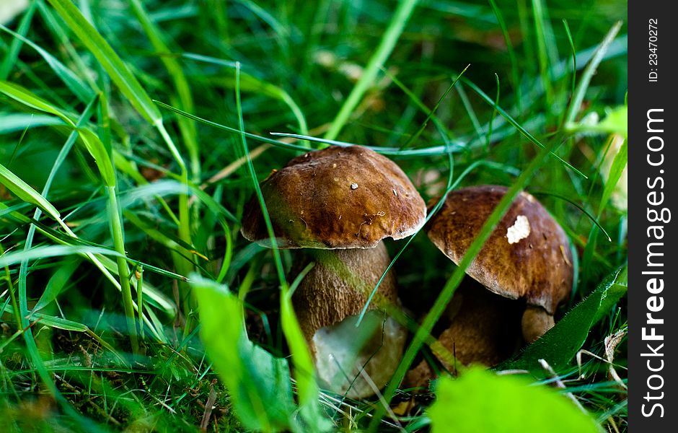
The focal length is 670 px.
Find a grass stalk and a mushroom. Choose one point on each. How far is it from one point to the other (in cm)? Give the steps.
Grass stalk: pixel (122, 265), depth ≈ 28.2 cm
Mushroom: pixel (342, 256), depth ≈ 32.4 cm
Offset across the image ≈ 9.3 cm
Depth offset = 32.4 - 28.2 = 4.2 cm
Total distance = √(offset across the image² + depth offset²) = √(9.3² + 4.2²) = 10.2 cm
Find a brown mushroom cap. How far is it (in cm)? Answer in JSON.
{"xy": [336, 202], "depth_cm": 28.4}
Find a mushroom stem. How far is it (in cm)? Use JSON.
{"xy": [340, 317], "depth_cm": 33.3}
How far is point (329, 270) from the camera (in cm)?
32.7
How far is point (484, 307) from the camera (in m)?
0.34
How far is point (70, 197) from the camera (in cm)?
35.4
